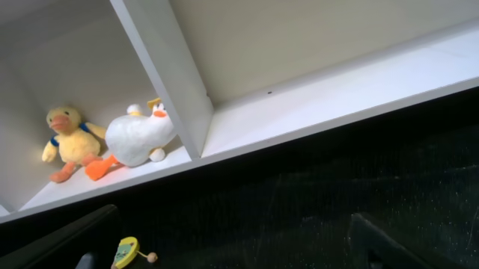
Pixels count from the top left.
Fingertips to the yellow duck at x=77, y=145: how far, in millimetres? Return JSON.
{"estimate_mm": 430}
